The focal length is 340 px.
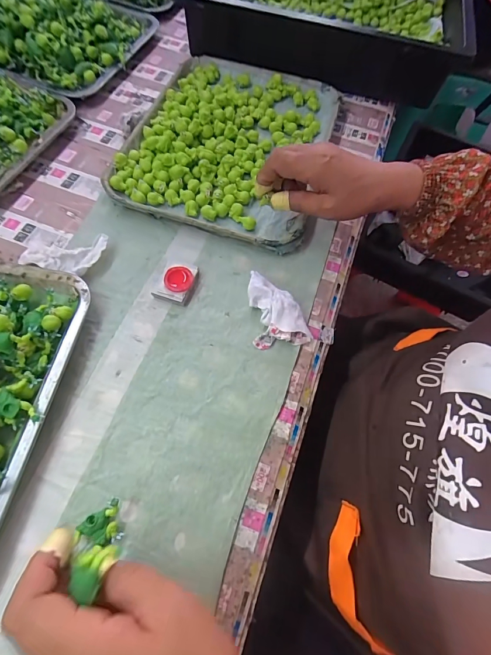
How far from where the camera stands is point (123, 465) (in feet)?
0.996

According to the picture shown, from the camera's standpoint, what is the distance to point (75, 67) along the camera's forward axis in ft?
1.750

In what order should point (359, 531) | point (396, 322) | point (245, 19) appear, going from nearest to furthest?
point (359, 531), point (396, 322), point (245, 19)

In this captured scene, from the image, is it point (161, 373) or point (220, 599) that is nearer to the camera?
point (220, 599)

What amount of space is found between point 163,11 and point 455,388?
2.863 feet

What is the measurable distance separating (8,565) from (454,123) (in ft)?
6.187

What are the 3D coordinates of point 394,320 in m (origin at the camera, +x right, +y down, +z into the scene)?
(0.213, -0.010, 0.486)

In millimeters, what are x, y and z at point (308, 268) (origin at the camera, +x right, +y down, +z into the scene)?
(77, -71, 413)

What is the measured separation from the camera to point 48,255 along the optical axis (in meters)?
0.388

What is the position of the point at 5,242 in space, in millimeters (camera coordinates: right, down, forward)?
(-286, -101, 404)

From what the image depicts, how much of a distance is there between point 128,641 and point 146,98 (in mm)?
669

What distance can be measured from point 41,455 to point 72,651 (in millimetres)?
173

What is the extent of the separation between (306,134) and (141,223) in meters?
0.281

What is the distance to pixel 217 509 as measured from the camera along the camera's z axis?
0.292 meters

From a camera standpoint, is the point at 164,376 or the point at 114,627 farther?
the point at 164,376

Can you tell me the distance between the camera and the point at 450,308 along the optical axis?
0.702 m

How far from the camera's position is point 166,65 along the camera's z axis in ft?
2.038

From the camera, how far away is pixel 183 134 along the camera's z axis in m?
0.458

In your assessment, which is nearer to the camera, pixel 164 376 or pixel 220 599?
pixel 220 599

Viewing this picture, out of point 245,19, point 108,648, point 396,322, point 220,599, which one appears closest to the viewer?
point 108,648

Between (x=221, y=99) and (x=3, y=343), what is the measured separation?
44.8cm

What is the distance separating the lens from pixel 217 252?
0.412 m

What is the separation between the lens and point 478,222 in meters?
0.372
